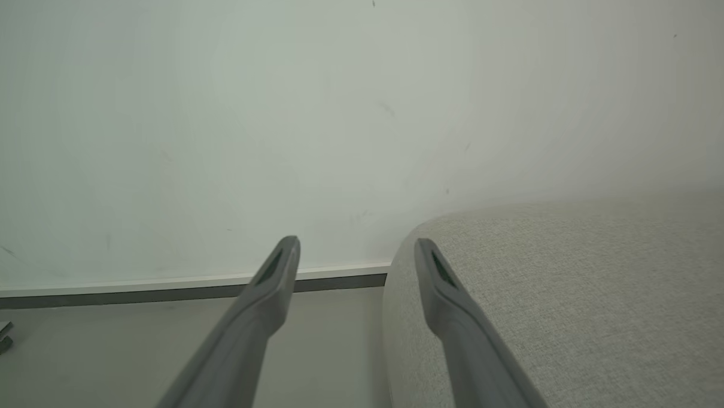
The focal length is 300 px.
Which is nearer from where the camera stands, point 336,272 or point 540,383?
point 540,383

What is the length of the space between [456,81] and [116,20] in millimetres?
556

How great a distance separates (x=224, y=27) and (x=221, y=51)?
0.115ft

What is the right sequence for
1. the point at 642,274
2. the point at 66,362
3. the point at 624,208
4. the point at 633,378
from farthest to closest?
the point at 66,362, the point at 624,208, the point at 642,274, the point at 633,378

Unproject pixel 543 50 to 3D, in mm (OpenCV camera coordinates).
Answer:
(310, -262, 515)

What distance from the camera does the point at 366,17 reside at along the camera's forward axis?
481mm

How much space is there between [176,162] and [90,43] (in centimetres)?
22.0

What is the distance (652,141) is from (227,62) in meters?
0.84

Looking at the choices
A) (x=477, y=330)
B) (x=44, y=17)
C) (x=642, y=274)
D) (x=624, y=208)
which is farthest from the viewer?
(x=44, y=17)

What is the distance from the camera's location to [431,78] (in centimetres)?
52.6

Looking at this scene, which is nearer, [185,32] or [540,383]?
[540,383]

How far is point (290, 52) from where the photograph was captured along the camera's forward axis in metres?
0.50

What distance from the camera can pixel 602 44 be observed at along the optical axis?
51.4cm

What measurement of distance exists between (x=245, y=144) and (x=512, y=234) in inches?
18.60

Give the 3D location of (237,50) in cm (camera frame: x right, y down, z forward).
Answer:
(-20.2, -24.8, 48.9)

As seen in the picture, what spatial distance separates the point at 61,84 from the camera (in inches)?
19.25

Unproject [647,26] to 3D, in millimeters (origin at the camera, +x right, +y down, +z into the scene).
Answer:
(493, -308, 503)

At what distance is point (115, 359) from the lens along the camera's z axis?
0.56 m

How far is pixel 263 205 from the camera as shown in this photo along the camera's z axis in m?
0.61

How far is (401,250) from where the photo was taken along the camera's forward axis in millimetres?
389

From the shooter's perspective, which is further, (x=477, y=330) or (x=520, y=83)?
(x=520, y=83)

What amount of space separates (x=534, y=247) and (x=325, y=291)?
1.764 feet

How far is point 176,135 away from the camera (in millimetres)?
541
